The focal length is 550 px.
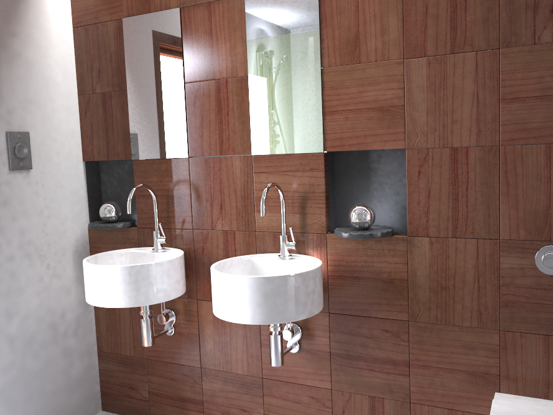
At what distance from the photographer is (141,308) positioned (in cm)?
239

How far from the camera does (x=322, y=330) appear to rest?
2215 mm

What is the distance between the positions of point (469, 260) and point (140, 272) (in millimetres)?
1227

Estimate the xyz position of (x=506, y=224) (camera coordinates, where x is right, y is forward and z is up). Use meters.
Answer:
(0.77, 1.86, -0.06)

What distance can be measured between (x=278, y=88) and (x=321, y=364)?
1118 mm

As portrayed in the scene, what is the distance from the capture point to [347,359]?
218 centimetres

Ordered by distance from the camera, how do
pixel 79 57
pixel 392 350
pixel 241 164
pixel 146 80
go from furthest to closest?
1. pixel 79 57
2. pixel 146 80
3. pixel 241 164
4. pixel 392 350

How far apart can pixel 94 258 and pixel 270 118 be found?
97 centimetres

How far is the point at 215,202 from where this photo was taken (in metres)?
2.37

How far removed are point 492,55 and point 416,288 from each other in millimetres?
851

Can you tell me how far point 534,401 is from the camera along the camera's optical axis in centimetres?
185

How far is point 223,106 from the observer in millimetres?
2305

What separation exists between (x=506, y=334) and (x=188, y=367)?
54.8 inches

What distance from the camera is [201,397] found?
253 cm

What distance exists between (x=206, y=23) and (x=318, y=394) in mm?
1601

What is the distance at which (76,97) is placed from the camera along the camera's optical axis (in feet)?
8.70

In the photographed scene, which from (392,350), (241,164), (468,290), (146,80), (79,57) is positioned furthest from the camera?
(79,57)

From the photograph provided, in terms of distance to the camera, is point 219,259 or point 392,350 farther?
point 219,259

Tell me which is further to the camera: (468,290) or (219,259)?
(219,259)

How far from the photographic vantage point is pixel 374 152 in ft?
7.07

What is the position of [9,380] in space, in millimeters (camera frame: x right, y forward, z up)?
(-1132, 2338, -732)

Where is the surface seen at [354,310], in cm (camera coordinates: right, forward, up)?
(30, 214, -40)

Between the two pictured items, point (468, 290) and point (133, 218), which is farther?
point (133, 218)
